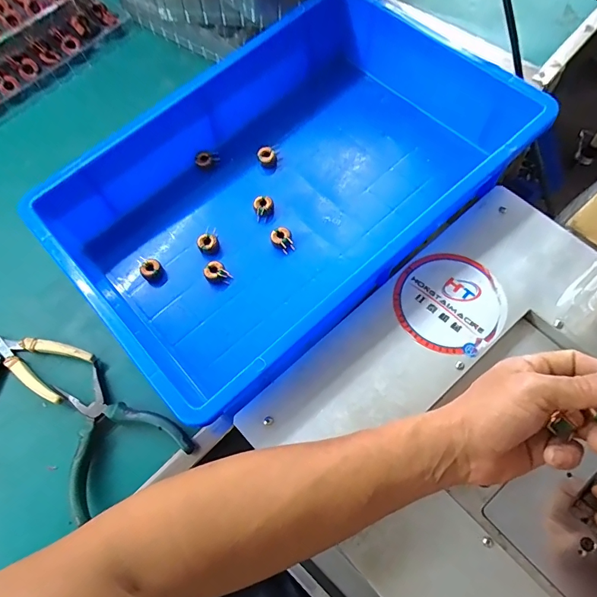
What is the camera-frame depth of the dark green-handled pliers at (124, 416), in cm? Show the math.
Edge pixels: (72, 516), (191, 437)
True size parallel to the image plane: about 13.3 cm
Apparent size = sqrt((191 - 72)^2 + (516 - 437)^2) = 143 px
Focal length: about 400 px
Distance from the camera = focal length * true size / apparent size = 400 * 13.3 / 143 = 37.2 cm
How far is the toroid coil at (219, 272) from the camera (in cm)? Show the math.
Edge pixels: (203, 274), (231, 274)
True size parallel to the image plane: about 2.9 cm
Apparent size = 231 - 203 = 28 px
Distance from the camera = focal length * true size / apparent size = 400 * 2.9 / 28 = 41.4 cm
